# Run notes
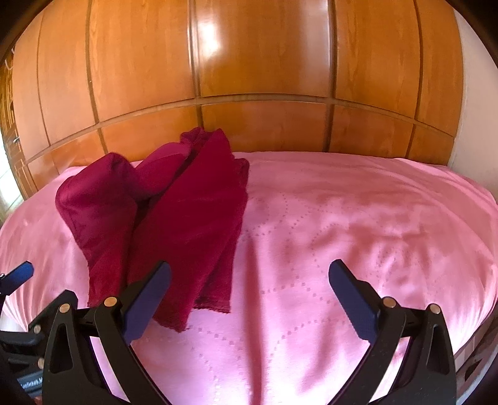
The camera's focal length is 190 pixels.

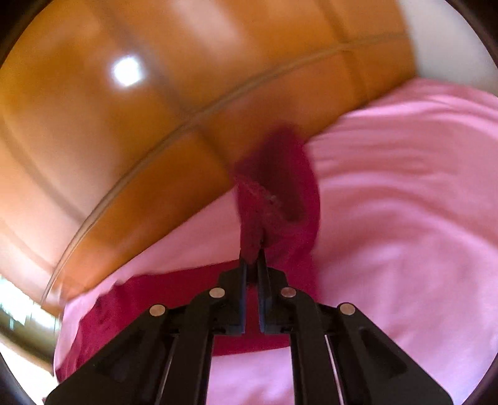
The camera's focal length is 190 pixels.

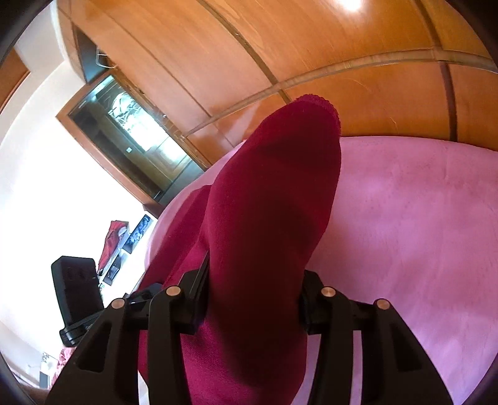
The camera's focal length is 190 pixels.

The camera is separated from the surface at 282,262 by 3.6 inches.
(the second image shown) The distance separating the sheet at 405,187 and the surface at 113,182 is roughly 18.8 inches.
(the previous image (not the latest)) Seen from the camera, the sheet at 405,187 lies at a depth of 7.2 inches.
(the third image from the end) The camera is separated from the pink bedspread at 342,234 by 9.0 inches.
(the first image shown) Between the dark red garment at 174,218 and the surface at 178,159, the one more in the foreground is the dark red garment at 174,218.
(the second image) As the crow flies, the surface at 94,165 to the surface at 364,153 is 18.6 inches.
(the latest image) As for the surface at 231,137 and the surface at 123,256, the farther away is the surface at 123,256.
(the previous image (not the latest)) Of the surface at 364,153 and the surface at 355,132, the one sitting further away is the surface at 355,132.
